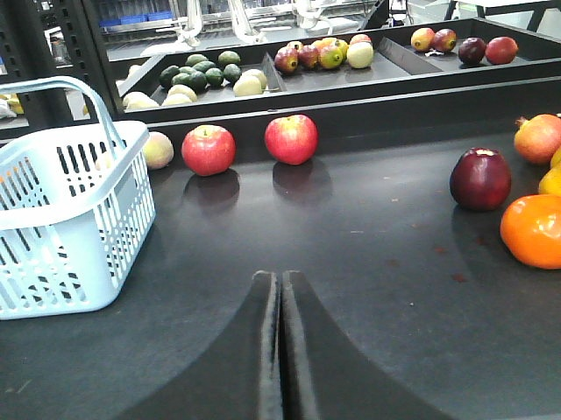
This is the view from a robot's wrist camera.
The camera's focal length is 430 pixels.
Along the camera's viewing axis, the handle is 474 millimeters out.
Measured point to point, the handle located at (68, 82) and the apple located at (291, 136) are 393 millimeters apart.
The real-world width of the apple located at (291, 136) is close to 97 millimeters.
